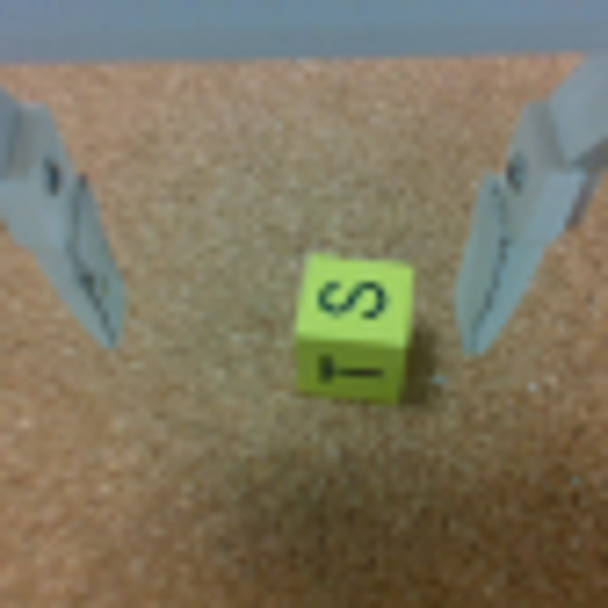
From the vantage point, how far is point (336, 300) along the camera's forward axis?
240 mm

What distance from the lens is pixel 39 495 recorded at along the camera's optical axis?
0.777 feet

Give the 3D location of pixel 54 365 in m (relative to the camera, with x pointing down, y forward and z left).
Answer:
(0.021, 0.267, 0.090)

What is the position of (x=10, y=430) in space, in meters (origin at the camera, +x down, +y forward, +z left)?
(0.041, 0.251, 0.098)

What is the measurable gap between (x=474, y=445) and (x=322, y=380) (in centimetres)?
5.3

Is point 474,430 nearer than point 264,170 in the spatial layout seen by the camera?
Yes

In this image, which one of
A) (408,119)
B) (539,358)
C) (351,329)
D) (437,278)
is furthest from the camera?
(408,119)

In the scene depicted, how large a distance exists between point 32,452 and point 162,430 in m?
0.041

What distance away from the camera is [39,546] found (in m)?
0.227

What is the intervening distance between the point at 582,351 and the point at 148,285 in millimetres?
160

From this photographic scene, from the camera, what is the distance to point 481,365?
265mm

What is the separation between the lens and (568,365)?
10.43 inches

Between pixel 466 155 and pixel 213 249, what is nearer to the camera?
pixel 213 249

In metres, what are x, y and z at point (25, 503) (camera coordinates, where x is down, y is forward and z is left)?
(0.061, 0.235, 0.087)

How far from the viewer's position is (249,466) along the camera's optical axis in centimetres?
24.2

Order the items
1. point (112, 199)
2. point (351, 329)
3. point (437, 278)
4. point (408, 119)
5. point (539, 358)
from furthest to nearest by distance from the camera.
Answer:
point (408, 119), point (112, 199), point (437, 278), point (539, 358), point (351, 329)

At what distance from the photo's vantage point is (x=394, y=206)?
313 mm

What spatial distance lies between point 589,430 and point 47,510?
17.3 cm

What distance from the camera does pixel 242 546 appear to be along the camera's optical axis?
0.742 ft

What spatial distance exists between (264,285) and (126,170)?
0.089 m

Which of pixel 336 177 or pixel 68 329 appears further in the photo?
pixel 336 177

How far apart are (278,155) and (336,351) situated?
12.8 centimetres

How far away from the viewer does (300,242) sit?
0.302m
